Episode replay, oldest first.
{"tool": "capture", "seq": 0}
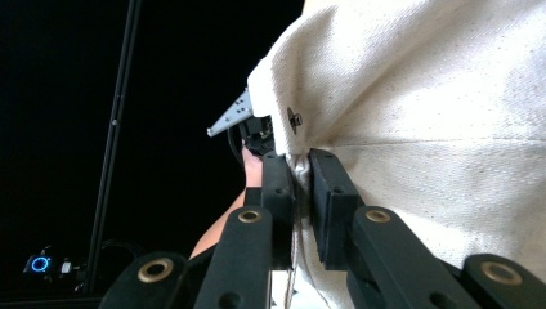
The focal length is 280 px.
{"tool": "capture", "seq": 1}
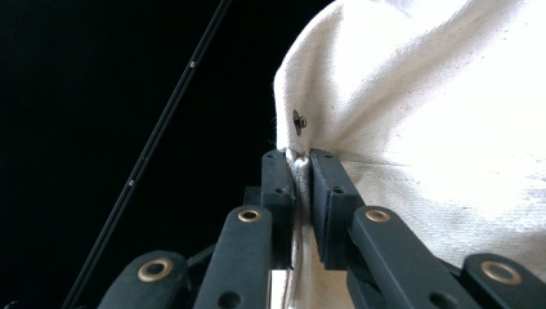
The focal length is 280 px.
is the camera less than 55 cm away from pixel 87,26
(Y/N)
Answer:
N
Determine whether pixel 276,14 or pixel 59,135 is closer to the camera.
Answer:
pixel 59,135
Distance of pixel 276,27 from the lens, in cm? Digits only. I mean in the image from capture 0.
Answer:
134.6
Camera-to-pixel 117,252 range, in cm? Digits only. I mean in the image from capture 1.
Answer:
112.5
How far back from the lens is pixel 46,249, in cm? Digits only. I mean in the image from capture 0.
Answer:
114.0
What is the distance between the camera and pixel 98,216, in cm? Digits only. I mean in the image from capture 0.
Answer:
118.4
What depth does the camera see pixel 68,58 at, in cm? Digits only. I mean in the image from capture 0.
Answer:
104.6
